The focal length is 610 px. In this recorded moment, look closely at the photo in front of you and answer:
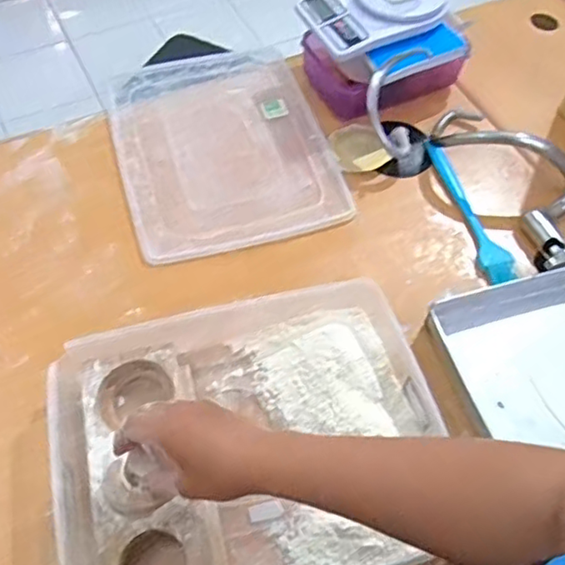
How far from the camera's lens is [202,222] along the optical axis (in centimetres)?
77.3

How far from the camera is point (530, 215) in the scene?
767 mm

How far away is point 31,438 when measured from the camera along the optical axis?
24.12 inches

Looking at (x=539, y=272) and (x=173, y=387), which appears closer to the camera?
(x=173, y=387)

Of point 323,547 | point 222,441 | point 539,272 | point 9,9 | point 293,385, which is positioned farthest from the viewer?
point 9,9

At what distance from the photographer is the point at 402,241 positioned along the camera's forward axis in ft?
2.51

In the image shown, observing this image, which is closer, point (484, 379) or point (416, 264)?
point (484, 379)

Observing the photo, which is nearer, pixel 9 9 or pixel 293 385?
pixel 293 385

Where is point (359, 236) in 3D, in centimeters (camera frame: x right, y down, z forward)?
(9.6, -5.8, 76.4)

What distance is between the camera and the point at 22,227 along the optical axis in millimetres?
744

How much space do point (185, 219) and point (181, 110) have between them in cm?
18.7

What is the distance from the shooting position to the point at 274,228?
2.499 ft

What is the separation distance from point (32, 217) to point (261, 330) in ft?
1.05

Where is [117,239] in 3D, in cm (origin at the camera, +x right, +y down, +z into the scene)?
(-20.2, -5.3, 75.1)

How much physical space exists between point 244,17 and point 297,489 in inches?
77.51

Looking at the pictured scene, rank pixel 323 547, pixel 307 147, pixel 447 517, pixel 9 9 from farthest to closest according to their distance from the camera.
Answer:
pixel 9 9, pixel 307 147, pixel 323 547, pixel 447 517

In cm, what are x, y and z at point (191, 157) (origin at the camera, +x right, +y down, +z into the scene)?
(-12.3, -16.9, 81.9)

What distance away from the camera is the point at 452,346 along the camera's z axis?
66.9cm

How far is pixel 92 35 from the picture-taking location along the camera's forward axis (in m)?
1.95

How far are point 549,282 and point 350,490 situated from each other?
41.8 centimetres

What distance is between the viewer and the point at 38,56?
188.7 centimetres

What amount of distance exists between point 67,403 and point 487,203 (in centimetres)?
58.1

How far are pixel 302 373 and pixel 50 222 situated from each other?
1.198 feet
